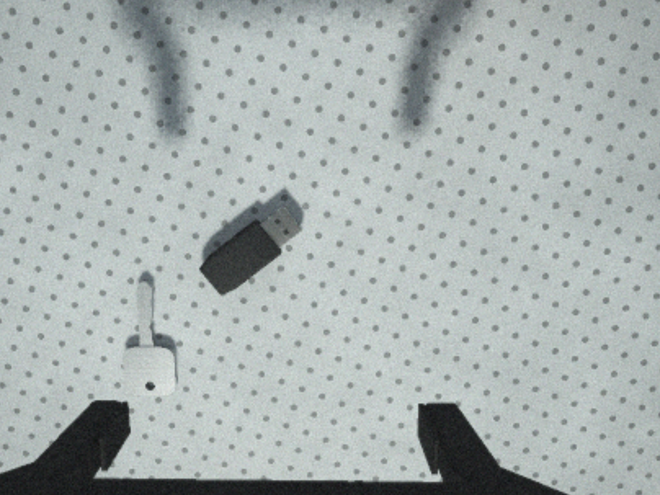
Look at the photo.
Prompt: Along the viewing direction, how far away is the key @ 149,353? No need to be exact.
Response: 7in

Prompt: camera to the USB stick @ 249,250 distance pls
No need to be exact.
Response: 7in

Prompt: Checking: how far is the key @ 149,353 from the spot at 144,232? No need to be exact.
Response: 2in

